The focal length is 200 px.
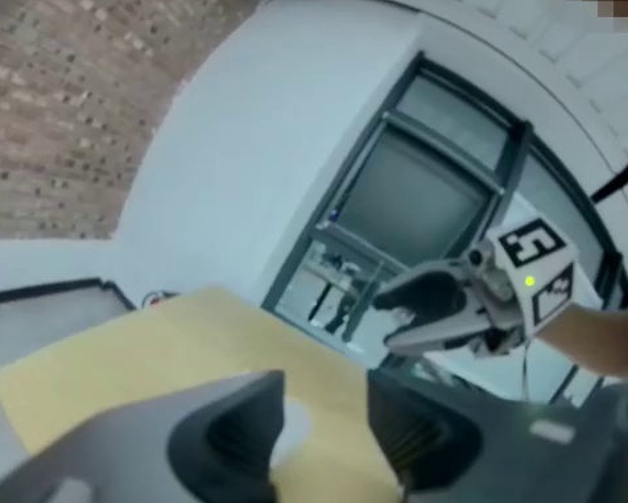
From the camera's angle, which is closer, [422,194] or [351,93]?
[351,93]

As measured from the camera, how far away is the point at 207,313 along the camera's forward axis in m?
0.470

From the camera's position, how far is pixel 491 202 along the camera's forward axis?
37.17 inches

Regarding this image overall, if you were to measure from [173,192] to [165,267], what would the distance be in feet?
1.396

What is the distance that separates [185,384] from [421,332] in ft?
1.210

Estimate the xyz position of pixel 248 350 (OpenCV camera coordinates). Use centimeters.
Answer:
(-15.8, 23.1, 42.5)

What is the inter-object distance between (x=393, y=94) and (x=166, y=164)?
56.84 inches

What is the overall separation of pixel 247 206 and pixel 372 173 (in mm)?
840

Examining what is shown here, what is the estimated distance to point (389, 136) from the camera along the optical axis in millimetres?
1124

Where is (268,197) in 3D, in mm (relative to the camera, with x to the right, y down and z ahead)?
(-206, -246, 885)

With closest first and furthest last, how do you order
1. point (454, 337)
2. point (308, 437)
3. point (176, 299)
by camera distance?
point (454, 337) < point (308, 437) < point (176, 299)

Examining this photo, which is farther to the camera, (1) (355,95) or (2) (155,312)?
(1) (355,95)

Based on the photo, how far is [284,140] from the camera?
0.875 m

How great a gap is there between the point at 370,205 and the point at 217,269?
1.036 meters

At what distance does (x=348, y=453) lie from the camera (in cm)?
26.3

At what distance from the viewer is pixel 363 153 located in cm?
108.8

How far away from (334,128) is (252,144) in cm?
39.2

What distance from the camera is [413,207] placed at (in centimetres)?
123.1

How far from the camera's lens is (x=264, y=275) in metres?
0.950

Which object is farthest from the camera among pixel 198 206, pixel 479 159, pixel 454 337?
pixel 479 159

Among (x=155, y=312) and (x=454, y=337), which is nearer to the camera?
(x=454, y=337)

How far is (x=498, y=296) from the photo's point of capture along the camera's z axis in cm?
13.5

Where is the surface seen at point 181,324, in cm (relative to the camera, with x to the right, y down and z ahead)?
(-30.0, 15.6, 38.6)
